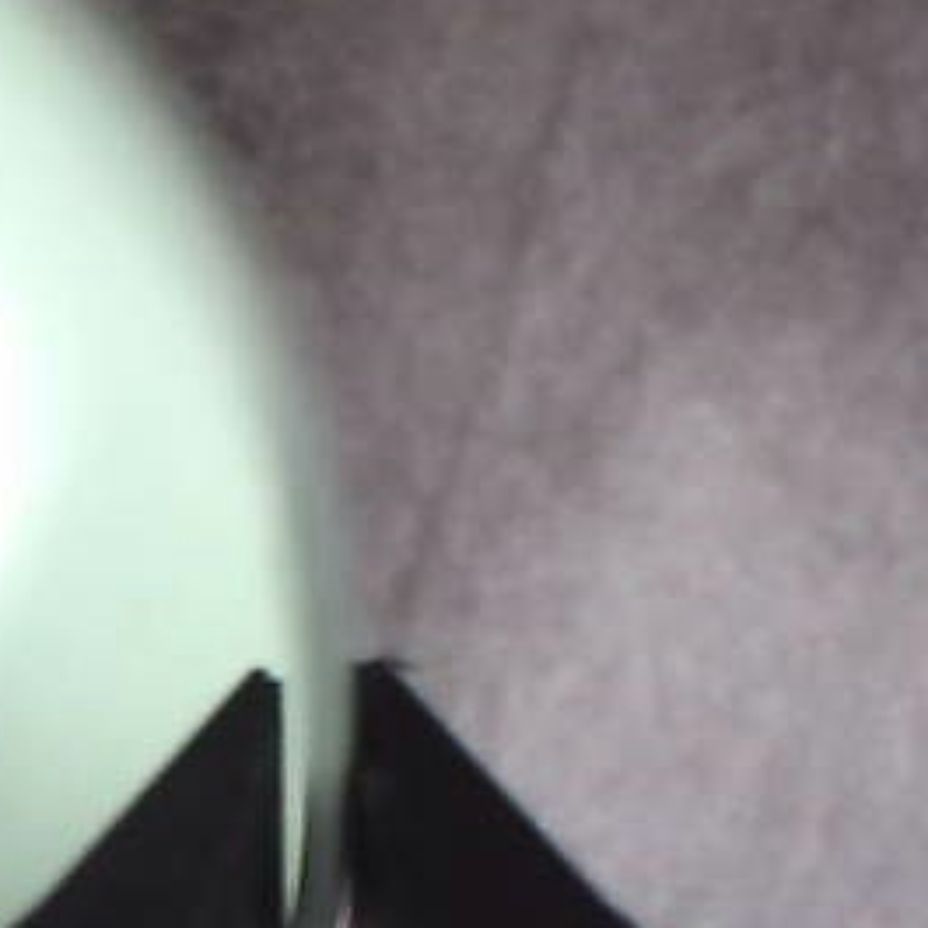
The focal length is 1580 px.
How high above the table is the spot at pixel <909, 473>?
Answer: About 0.0cm
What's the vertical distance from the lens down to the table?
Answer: About 15.1cm
